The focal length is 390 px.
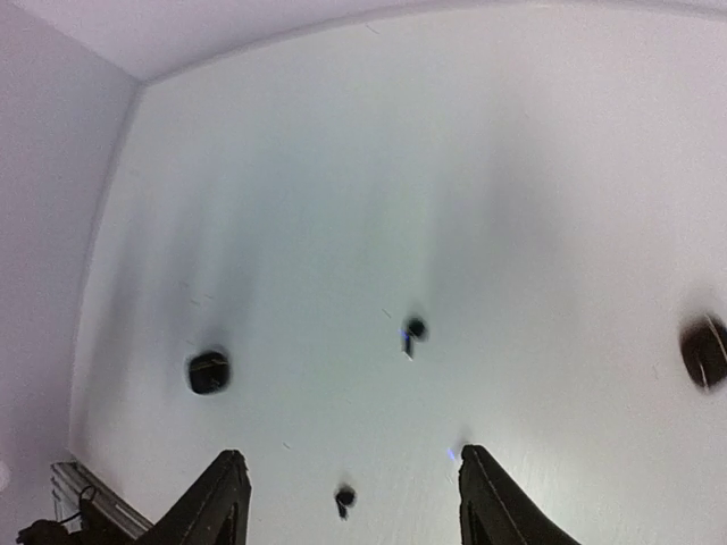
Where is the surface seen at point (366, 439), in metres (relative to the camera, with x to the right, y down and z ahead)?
(0.010, 0.148, 0.325)

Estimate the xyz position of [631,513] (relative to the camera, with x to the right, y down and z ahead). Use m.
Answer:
(0.222, 0.194, 0.218)

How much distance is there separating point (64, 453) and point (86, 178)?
503 millimetres

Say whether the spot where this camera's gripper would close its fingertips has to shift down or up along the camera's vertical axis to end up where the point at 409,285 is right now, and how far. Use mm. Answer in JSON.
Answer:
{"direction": "up", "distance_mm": 41}

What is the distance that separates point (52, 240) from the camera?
1.695 feet

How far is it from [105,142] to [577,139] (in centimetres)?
72.5

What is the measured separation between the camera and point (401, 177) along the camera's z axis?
36.2cm

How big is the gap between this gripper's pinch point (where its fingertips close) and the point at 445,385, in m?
0.23

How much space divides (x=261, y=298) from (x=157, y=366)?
0.19 m

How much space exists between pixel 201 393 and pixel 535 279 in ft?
1.15

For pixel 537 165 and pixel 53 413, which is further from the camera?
pixel 53 413

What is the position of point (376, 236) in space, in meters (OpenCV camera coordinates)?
(0.020, -0.034, 0.361)

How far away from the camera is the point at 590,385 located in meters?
0.26

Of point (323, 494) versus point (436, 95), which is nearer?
point (323, 494)

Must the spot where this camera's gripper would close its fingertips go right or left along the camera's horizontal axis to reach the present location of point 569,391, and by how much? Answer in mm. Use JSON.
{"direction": "right", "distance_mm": 168}

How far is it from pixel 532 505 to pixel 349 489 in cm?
30.2

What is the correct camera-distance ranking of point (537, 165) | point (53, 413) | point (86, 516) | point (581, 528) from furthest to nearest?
1. point (53, 413)
2. point (86, 516)
3. point (537, 165)
4. point (581, 528)

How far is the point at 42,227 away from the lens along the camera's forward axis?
0.50 meters

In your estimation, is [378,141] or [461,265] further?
[378,141]

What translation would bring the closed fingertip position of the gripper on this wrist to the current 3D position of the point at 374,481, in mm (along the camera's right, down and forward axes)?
(17, 133, 220)

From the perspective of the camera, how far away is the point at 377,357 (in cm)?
33.7

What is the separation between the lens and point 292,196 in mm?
411

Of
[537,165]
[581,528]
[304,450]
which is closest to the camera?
[581,528]

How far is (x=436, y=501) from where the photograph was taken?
287 mm

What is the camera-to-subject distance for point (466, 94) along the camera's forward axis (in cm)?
35.2

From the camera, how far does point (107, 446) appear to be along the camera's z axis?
47.5cm

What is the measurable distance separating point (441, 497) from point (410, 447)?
0.05 m
